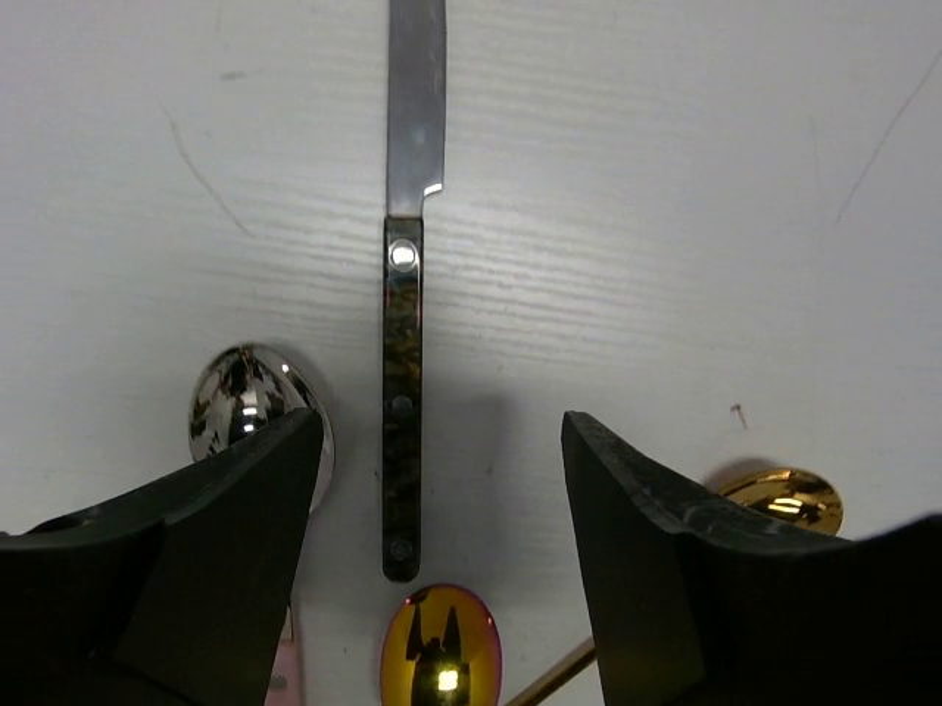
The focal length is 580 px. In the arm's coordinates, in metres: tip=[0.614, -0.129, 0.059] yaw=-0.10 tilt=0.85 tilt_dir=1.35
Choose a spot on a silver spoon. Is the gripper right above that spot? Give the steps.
Silver spoon: pixel (250, 386)
Where the gripper would land: (428, 405)
Error right in the image ~ -0.049 m
Error up in the image ~ 0.009 m
Image right, in the arm's axes = (cos(yaw), sin(yaw)) = (cos(-0.10), sin(-0.10)) = (0.995, -0.100)
Image up, in the arm's axes = (-sin(yaw), cos(yaw)) = (0.100, 0.995)
Move = error right * image right + error up * image up = -0.049 * (0.995, -0.100) + 0.009 * (0.100, 0.995) = (-0.048, 0.014) m
Goal = tip + move = (0.614, -0.129) + (-0.048, 0.014) = (0.566, -0.115) m
Distance to move = sqrt((-0.048)**2 + 0.014**2) = 0.050 m
Lined up (within 0.02 m)? 0.050 >= 0.02, so no
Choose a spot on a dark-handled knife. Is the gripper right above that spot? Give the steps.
Dark-handled knife: pixel (404, 256)
Where the gripper would land: (428, 405)
Error right in the image ~ -0.009 m
Error up in the image ~ 0.046 m
Image right, in the arm's axes = (cos(yaw), sin(yaw)) = (cos(-0.10), sin(-0.10)) = (0.995, -0.100)
Image up, in the arm's axes = (-sin(yaw), cos(yaw)) = (0.100, 0.995)
Move = error right * image right + error up * image up = -0.009 * (0.995, -0.100) + 0.046 * (0.100, 0.995) = (-0.004, 0.047) m
Goal = tip + move = (0.614, -0.129) + (-0.004, 0.047) = (0.610, -0.082) m
Distance to move = sqrt((-0.004)**2 + 0.047**2) = 0.047 m
Lined up (within 0.02 m)? 0.047 >= 0.02, so no
